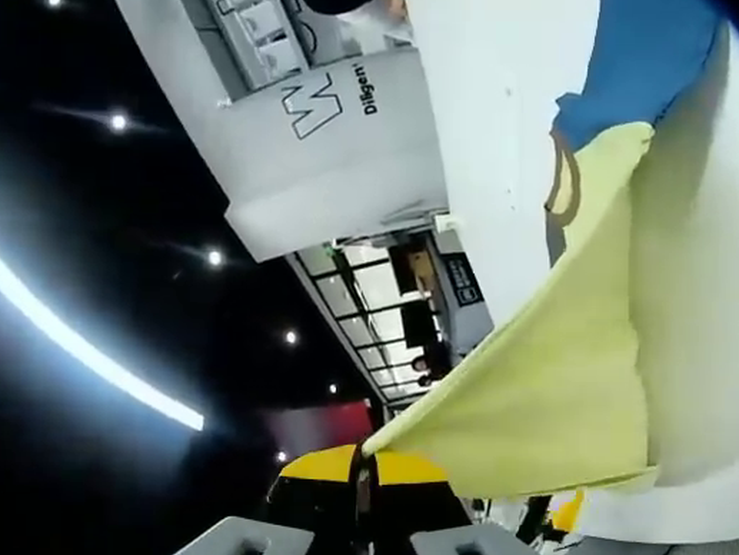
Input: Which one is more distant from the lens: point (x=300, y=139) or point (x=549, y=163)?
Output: point (x=300, y=139)
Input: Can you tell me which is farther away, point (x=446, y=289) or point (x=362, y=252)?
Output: point (x=362, y=252)
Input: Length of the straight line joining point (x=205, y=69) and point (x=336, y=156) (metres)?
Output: 1.58 m
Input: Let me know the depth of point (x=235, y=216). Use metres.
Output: 2.85 m
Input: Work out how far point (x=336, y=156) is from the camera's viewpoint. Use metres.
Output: 2.75 m
